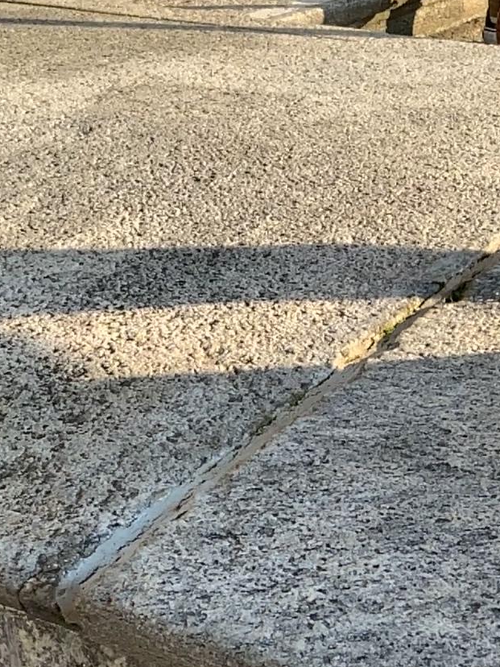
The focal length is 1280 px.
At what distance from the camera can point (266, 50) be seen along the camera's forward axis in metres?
1.94

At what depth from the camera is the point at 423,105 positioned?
157 cm

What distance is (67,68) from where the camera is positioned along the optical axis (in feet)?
5.88

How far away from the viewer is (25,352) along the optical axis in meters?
0.95

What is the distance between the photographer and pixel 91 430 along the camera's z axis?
0.84 metres

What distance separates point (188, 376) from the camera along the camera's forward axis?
905 mm

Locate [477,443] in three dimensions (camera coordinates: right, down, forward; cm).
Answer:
(14, 7, 79)

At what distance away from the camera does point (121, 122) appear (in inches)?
59.3

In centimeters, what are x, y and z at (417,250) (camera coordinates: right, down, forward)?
(14, -7, 109)

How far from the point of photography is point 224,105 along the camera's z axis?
1.58m

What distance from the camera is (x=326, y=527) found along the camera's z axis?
2.35ft

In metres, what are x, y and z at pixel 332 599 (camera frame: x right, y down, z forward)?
(0.04, 0.14, 0.65)
